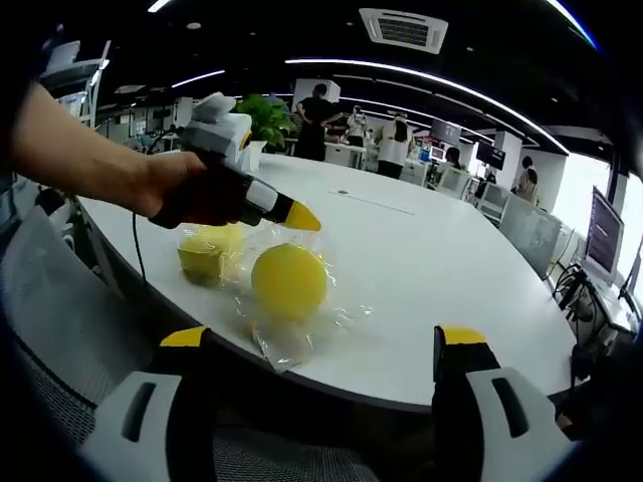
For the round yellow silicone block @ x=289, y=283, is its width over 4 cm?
yes
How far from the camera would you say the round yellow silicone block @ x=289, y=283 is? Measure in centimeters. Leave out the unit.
21.5
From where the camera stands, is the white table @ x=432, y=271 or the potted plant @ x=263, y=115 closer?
white table
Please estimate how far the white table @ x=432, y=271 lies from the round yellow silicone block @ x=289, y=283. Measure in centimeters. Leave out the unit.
27.5
